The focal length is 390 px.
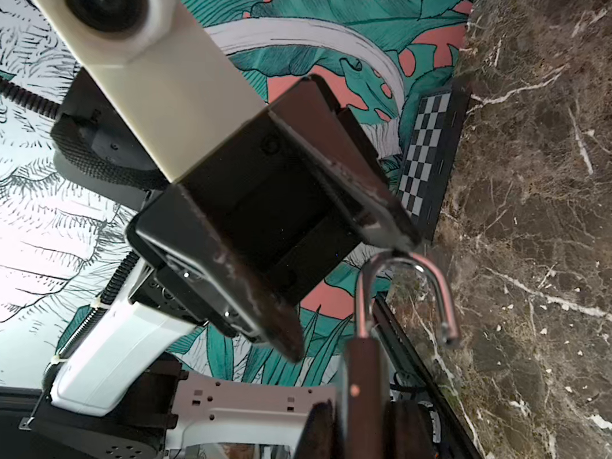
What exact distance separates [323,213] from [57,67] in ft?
2.137

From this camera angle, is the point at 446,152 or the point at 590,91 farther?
the point at 446,152

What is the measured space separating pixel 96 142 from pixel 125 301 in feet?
0.420

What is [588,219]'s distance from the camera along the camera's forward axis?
34.2cm

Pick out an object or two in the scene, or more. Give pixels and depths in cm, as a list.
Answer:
- padlock [363, 367]: 8.6 cm

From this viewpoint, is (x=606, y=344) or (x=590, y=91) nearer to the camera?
(x=606, y=344)

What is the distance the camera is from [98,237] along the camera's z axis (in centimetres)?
72.7

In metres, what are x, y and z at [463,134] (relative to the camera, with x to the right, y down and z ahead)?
(0.258, -0.144, 0.594)

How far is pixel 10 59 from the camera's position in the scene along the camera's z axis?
63.3 cm

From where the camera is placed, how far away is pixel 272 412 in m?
0.462

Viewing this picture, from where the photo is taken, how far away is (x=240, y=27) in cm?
65.8

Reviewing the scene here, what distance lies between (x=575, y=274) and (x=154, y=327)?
0.375 m

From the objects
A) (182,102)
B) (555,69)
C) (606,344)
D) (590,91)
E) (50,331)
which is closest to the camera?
(182,102)

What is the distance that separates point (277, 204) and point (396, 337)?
0.600 metres

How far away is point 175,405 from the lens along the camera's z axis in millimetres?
445

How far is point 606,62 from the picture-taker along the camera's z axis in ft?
1.133

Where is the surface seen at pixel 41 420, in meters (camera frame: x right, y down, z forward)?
(-0.221, 0.150, 0.376)

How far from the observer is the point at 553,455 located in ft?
1.141
